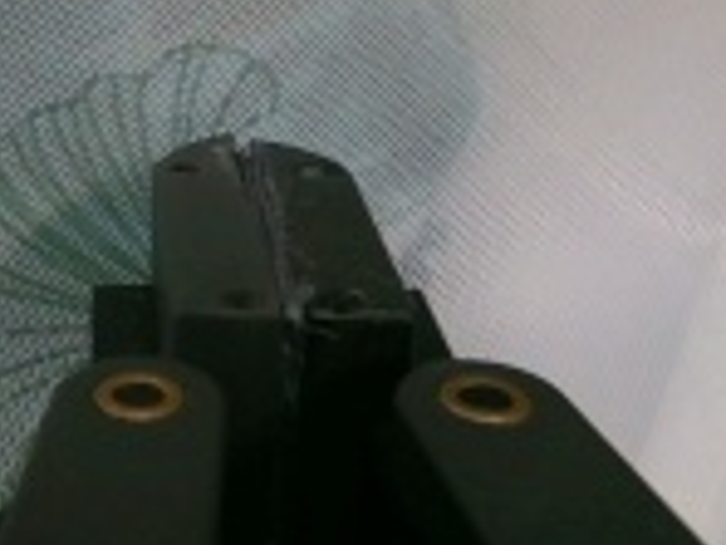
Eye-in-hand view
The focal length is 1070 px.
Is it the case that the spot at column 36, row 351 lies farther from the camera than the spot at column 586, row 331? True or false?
false
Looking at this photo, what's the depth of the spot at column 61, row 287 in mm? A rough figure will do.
around 104 millimetres
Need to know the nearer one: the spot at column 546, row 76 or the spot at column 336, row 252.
the spot at column 336, row 252
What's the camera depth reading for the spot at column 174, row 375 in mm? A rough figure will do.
around 73 millimetres
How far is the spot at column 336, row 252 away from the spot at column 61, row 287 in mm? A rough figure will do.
around 32 millimetres
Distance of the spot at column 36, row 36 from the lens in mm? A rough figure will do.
around 130 millimetres
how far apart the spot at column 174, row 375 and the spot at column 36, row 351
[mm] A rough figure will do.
around 33 millimetres
